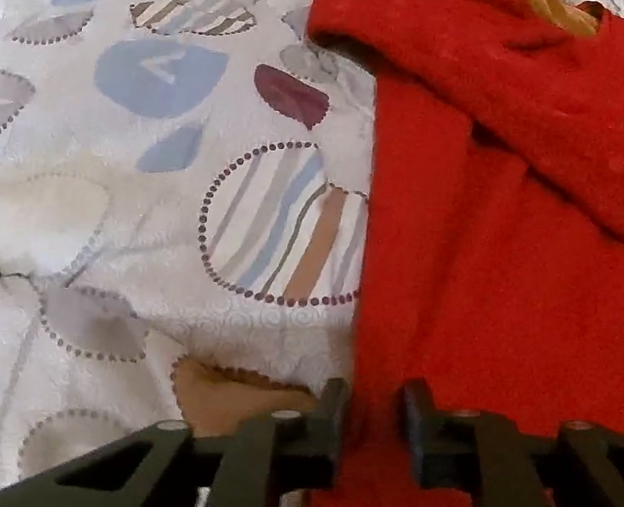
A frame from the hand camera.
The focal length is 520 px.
[request] Depth reading at the spot at (280, 366)? Give it in centimeters. Leave out the unit.
[reply] 18.3
[request] What depth does the camera see the spot at (261, 388) at? Give it in centimeters. Leave out the unit.
[reply] 17.8
[request] How far away from the viewer does the spot at (115, 456) sit? Give it in centimeters. Leave out the unit.
[reply] 8.5
[request] Depth reading at the spot at (227, 27)? Give it in centimeters. Leave out the unit.
[reply] 30.3
[request] Camera distance of the spot at (133, 396)? Give it in centimeters. Leave out the unit.
[reply] 16.2
